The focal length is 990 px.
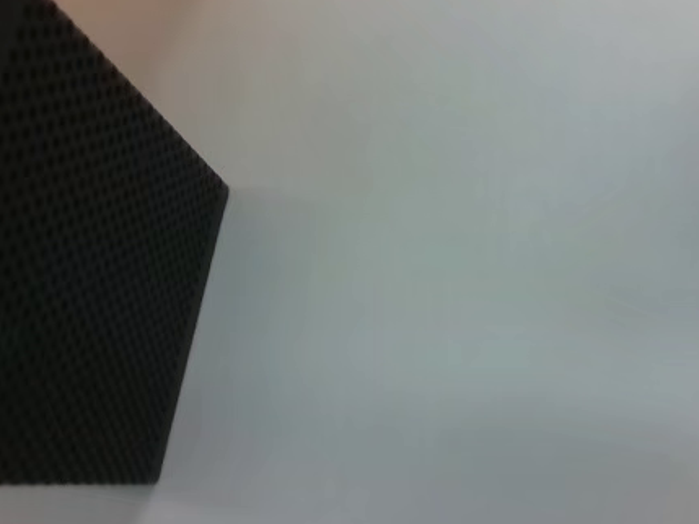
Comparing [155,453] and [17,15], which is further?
[155,453]

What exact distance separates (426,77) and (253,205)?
0.051 m

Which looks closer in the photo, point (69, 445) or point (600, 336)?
point (69, 445)

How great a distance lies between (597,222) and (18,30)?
131 mm

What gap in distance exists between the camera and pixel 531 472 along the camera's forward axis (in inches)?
8.27

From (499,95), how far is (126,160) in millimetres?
93

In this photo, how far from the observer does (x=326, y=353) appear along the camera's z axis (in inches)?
8.80

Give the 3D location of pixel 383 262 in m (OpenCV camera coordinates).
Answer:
(0.008, 0.000, 0.227)

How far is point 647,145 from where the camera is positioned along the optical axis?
0.223m

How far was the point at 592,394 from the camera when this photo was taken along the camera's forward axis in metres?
0.212

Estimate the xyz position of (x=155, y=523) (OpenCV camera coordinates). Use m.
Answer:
(-0.043, 0.058, 0.221)

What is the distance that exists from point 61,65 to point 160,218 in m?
0.052

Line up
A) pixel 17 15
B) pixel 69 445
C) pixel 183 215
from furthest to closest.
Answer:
pixel 183 215 > pixel 69 445 > pixel 17 15

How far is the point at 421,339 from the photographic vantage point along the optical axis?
0.724ft

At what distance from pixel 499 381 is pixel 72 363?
3.59 inches

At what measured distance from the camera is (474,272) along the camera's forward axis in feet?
0.730

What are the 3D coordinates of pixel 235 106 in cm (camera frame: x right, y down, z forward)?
(-2.8, -3.8, 24.2)

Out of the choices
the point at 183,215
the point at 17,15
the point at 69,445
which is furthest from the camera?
the point at 183,215

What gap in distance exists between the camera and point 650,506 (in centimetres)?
20.5

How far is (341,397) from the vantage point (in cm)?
22.1

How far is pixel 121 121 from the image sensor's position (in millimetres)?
177

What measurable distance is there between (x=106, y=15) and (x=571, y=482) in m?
0.160

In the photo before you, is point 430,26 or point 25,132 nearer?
point 25,132
